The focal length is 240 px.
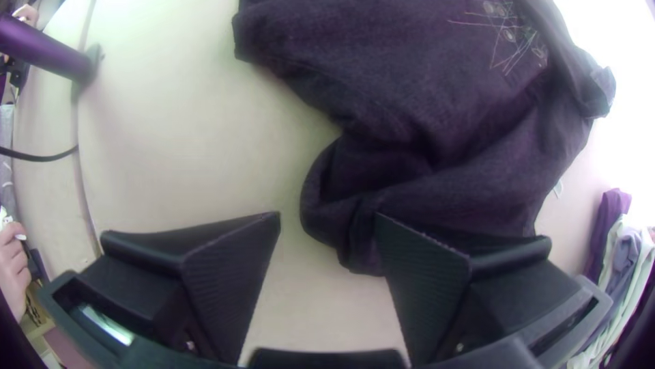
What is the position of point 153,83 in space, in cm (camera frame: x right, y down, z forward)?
(-12.5, -5.3, 12.7)

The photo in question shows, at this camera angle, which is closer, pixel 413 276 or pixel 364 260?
pixel 413 276

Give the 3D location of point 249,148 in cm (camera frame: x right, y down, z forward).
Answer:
(-4.6, -0.5, 13.1)

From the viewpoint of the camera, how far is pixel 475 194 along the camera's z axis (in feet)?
0.320

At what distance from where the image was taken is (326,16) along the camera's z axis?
0.349ft

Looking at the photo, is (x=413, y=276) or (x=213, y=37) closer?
(x=413, y=276)

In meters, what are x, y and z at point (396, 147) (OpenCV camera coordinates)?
(0.032, -0.004, 0.107)

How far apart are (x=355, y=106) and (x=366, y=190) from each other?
0.039 metres

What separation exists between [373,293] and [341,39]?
15.2 cm

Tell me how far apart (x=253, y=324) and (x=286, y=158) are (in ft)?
0.393

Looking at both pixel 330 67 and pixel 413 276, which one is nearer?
pixel 413 276

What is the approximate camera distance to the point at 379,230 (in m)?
0.092

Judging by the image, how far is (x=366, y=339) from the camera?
0.131 meters

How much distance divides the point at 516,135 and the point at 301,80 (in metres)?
0.132

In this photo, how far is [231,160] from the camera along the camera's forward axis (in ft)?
0.426

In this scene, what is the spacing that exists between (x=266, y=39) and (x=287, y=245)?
116mm

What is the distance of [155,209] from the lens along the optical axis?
12.5 centimetres

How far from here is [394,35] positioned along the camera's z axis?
0.113m

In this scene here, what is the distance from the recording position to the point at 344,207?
0.333 ft

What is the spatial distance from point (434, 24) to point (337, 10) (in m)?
0.068

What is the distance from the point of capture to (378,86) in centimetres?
10.4
